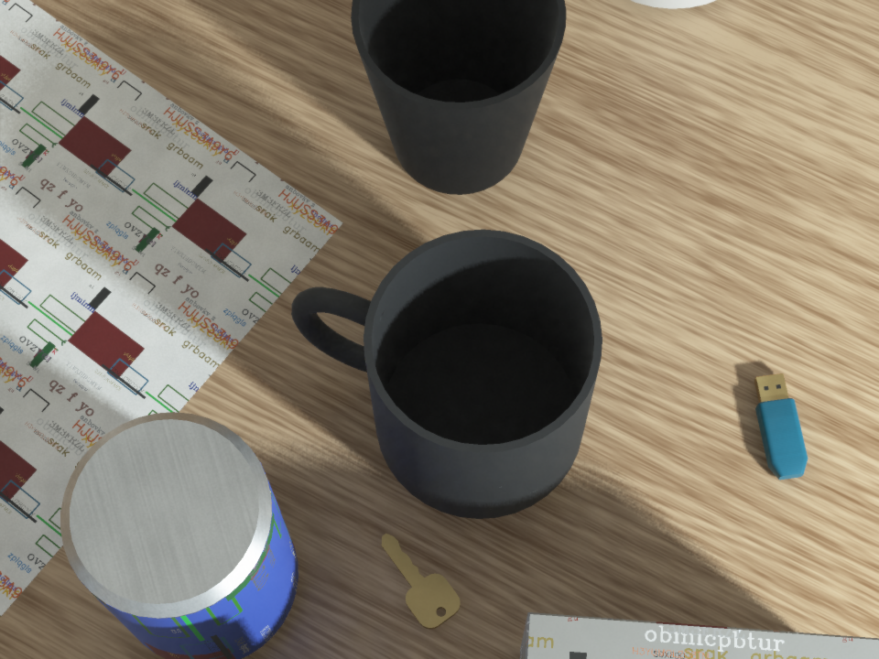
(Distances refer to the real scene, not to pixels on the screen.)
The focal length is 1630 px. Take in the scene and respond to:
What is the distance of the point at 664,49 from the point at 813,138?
8.0cm

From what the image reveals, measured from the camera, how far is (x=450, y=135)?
65.6cm

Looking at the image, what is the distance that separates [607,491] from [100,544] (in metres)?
0.221

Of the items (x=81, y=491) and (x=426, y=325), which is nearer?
(x=81, y=491)

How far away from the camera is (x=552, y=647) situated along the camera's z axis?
22.81 inches

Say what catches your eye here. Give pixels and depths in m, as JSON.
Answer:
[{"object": "key", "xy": [423, 588], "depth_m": 0.662}, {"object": "cup", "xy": [458, 70], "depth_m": 0.740}]

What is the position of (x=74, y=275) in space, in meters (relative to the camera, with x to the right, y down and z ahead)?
(-0.161, -0.024, 0.716)

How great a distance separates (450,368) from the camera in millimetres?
695

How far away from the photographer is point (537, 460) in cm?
61.4

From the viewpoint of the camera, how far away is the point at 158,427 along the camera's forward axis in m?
0.575

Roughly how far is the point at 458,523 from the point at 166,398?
13.6 centimetres

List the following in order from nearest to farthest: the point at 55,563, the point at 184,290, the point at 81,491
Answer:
1. the point at 81,491
2. the point at 55,563
3. the point at 184,290

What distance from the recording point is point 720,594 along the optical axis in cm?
66.2

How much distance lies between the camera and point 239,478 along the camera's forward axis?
0.568 metres

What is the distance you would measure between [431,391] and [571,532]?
0.084m

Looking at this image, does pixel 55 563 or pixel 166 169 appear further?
pixel 166 169

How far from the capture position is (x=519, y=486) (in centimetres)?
63.7

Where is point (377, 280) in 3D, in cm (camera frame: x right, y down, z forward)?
(-2.7, -2.2, 71.4)
